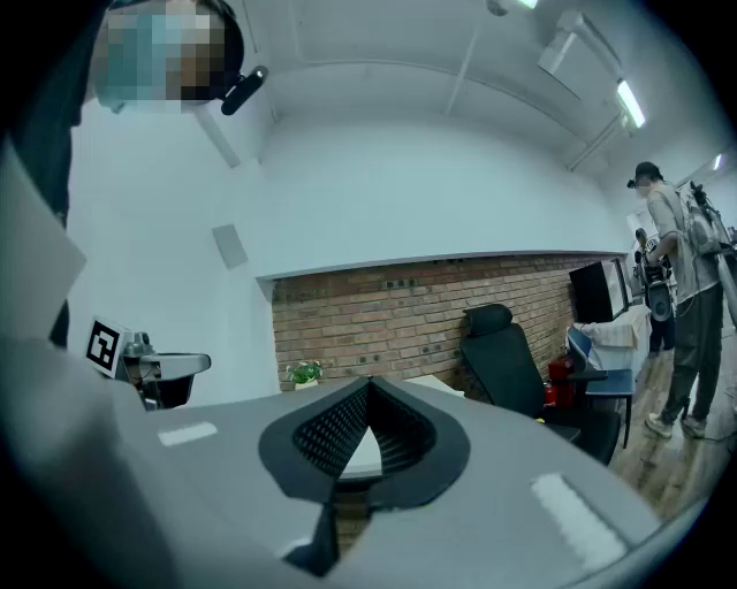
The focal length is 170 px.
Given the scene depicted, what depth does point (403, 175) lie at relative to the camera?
1.04m

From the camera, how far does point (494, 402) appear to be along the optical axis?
2.055 feet

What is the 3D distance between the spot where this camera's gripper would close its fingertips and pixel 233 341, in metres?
0.78

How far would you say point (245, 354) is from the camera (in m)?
0.67

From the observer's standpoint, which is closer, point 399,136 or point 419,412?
point 419,412

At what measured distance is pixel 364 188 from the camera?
1.00 m

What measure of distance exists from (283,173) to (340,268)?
0.85 m

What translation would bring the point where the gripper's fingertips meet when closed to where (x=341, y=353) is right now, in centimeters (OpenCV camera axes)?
(-16.4, 30.0, 82.4)

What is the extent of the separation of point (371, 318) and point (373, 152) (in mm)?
1179

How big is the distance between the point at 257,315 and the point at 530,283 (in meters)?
1.86

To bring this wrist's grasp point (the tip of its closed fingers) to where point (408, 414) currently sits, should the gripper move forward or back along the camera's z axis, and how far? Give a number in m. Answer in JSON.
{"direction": "back", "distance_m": 0.041}

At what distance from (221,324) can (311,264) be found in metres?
0.51

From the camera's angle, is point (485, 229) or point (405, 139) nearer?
point (485, 229)

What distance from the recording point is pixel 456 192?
1034 millimetres

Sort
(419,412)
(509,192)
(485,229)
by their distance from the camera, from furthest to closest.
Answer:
(509,192) > (485,229) > (419,412)

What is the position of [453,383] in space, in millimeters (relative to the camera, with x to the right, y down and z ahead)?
(481, 553, 908)

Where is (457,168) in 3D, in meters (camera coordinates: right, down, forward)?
(0.655, -0.936, 1.093)

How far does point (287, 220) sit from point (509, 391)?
152.4 centimetres

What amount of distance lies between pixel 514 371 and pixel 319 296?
1.16 m

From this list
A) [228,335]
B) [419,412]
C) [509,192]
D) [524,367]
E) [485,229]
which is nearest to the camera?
[419,412]

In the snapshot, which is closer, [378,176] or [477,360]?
[477,360]

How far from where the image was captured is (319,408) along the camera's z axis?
6.1 cm

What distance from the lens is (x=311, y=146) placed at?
1085mm

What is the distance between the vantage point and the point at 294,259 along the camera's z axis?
886mm

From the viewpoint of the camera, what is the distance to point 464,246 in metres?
0.94

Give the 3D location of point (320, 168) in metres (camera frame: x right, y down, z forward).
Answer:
(-0.354, -0.843, 1.032)

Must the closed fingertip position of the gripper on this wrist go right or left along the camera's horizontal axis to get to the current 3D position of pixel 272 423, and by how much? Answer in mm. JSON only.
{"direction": "left", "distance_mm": 28}
